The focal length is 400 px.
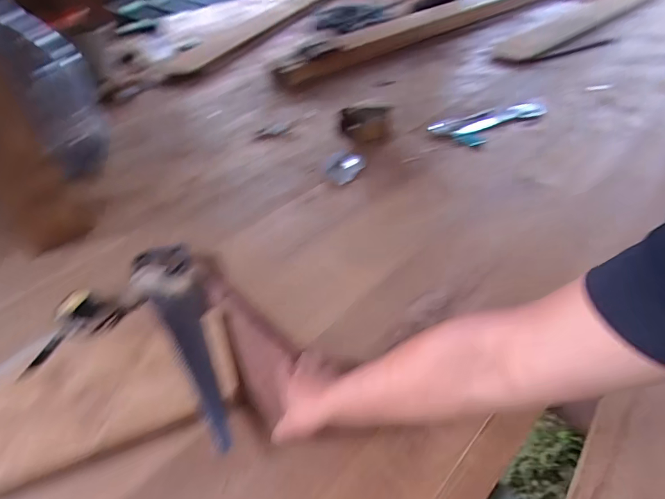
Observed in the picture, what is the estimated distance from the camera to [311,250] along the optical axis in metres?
0.842

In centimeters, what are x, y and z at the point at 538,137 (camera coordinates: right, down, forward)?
(57.7, -31.2, 113.2)

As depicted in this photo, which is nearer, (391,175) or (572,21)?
(391,175)

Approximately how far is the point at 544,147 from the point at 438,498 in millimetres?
947

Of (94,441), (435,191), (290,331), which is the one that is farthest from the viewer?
(435,191)

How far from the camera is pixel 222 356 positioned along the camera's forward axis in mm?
656

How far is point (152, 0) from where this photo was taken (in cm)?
235.9

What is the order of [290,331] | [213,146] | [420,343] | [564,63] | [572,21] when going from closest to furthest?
1. [420,343]
2. [290,331]
3. [213,146]
4. [564,63]
5. [572,21]

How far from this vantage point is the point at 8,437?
550mm

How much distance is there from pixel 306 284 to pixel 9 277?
647 mm

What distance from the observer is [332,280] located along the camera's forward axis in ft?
2.606

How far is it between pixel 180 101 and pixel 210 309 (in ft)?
3.151

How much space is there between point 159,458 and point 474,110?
1231 millimetres

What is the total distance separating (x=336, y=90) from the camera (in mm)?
1408

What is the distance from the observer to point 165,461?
21.62 inches

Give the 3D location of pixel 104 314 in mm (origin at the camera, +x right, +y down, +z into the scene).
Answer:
(-438, 124, 749)

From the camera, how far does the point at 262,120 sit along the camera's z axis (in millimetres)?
1319

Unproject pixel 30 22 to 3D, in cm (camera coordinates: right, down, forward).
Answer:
(-68.1, -51.0, 88.0)

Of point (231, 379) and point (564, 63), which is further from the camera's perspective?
point (564, 63)

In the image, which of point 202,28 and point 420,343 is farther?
point 202,28

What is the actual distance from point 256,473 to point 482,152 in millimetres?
964

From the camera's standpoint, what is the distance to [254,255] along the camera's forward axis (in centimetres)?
81.5

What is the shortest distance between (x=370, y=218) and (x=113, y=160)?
720 millimetres
